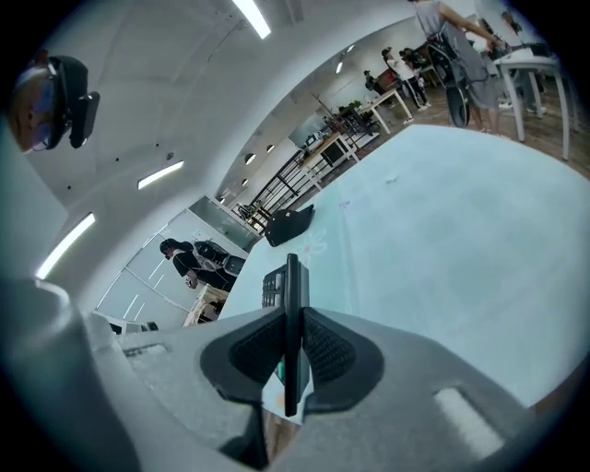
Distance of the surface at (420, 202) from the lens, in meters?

I'd say 0.211 meters.

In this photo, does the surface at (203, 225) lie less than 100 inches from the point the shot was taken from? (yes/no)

no

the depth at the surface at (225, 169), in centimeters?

356.4 centimeters, roughly.

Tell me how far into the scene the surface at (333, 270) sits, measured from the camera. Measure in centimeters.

About 28.6 centimeters.

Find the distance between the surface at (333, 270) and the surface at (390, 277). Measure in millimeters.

It comes to 121 millimeters.

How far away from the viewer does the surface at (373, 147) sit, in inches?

I'd estimate 93.9 inches.

